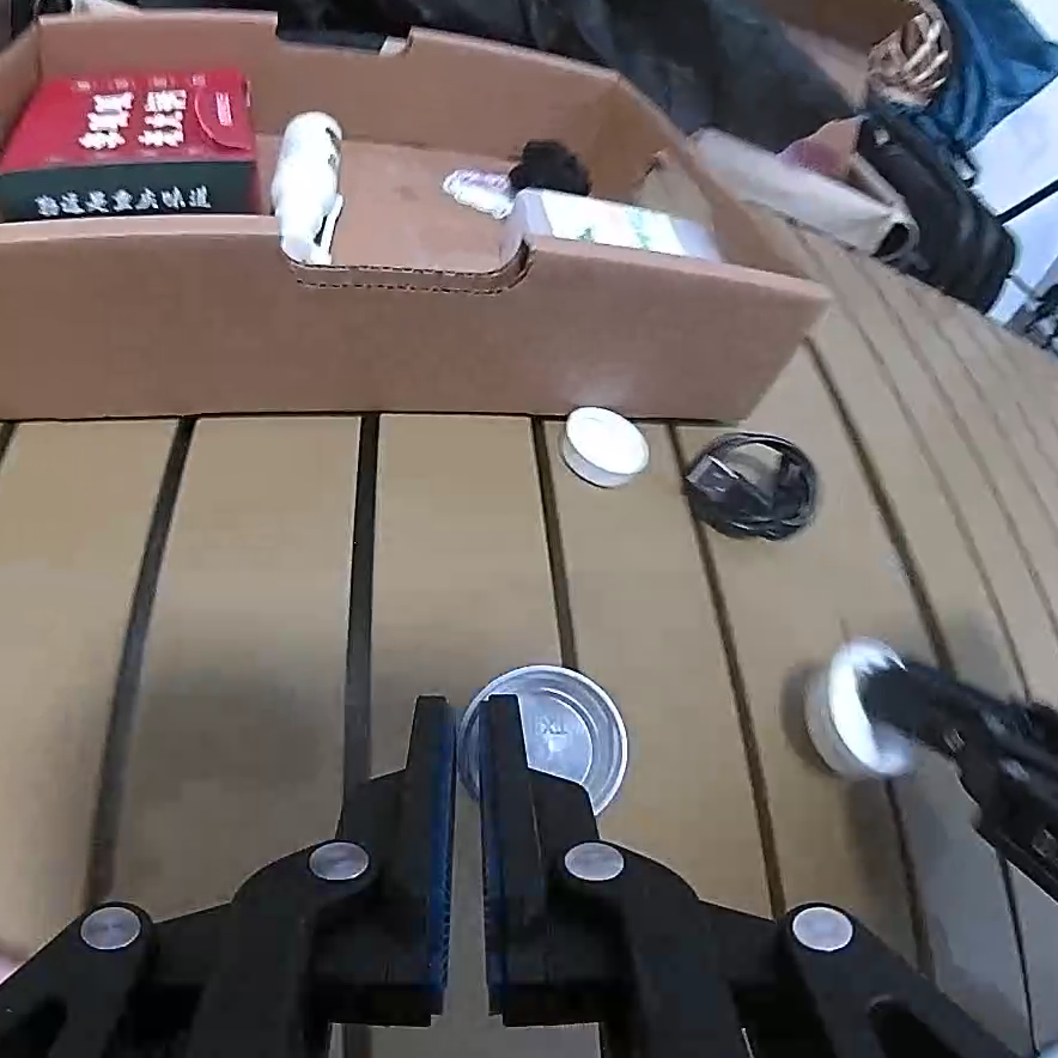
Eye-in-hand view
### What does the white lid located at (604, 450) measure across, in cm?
Close to 3.2 cm.

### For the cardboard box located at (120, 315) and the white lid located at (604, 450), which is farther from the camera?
Looks like the white lid.

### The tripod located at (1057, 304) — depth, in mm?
About 864 mm from the camera.

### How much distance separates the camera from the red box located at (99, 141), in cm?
Looks like 23.9 cm.

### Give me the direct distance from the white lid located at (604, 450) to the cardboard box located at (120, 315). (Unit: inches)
It comes to 6.3 in.

